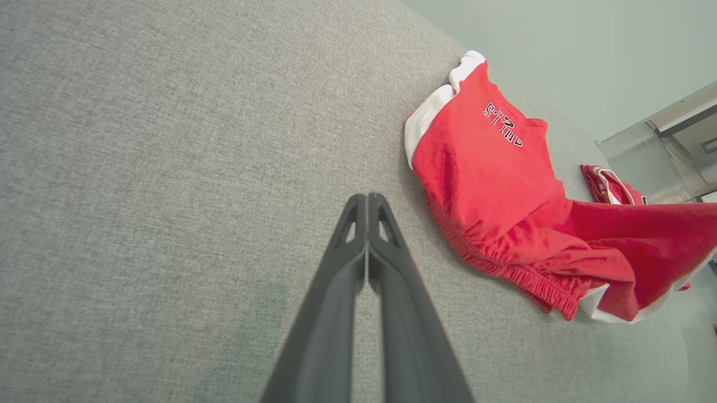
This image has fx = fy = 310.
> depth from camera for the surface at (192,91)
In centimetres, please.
About 17.2 centimetres from the camera.
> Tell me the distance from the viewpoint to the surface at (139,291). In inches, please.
Estimated at 5.3 inches.
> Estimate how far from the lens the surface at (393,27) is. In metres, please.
Roughly 0.323 metres from the viewpoint.
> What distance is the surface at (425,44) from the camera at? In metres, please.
0.348 metres from the camera.
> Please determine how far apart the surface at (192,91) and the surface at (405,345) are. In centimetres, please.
Looks like 17.9 centimetres.
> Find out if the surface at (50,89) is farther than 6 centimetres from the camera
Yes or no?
Yes.
